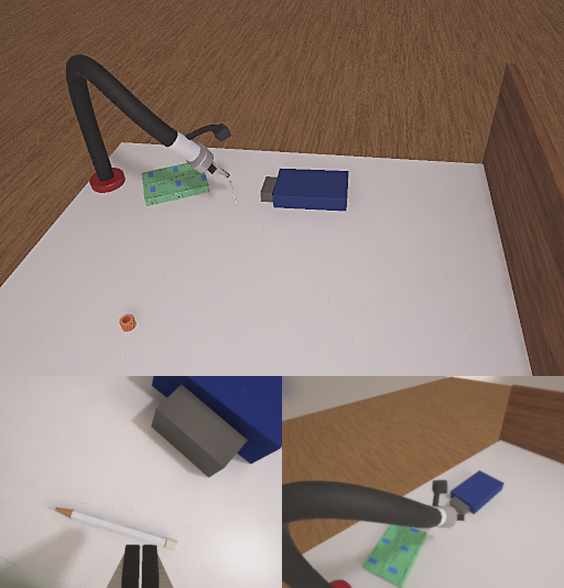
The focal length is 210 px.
Find the depth of the block at pixel (197, 431). Give it in centimetres.
Answer:
The depth is 15.5 cm.
Please tell me the depth of the spot at pixel (258, 378) as seen from the camera. Give it in centimetres.
Answer:
Looks like 15.9 cm.
The block at pixel (197, 431) to the pencil at pixel (119, 528), how far (centimetres)?
Answer:
Around 9.0 cm, point to point.
From this vantage point, how far off is the pencil at pixel (119, 528) (centimetres)?
Answer:
The pencil at pixel (119, 528) sits about 15.7 cm away.
How far into the scene is the spot at pixel (3, 581), counting from the camera (centimetres)?
Answer:
Maybe 15.0 cm.
Any idea how far the spot at pixel (21, 572) is from the spot at pixel (254, 571) (centimetres)?
Answer:
Approximately 16.9 cm.
